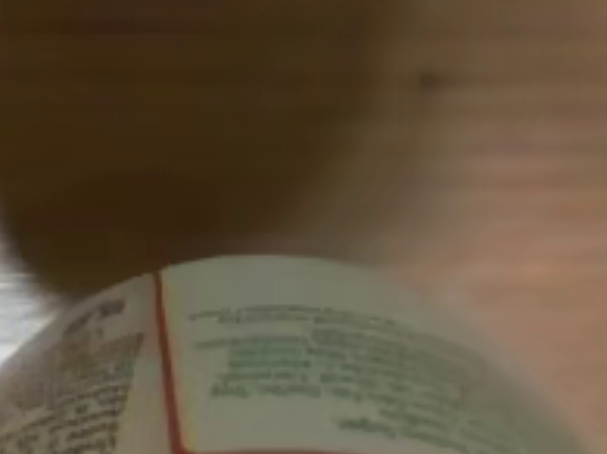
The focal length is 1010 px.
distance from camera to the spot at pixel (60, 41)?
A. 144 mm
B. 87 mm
A
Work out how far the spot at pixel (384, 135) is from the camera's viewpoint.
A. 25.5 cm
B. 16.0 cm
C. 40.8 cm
B
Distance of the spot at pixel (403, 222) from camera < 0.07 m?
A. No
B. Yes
A
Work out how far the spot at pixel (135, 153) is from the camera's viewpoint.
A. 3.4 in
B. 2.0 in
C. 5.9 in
C
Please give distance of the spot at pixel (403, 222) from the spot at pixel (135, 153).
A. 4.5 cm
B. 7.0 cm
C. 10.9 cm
A
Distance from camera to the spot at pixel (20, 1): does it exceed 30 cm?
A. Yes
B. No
B
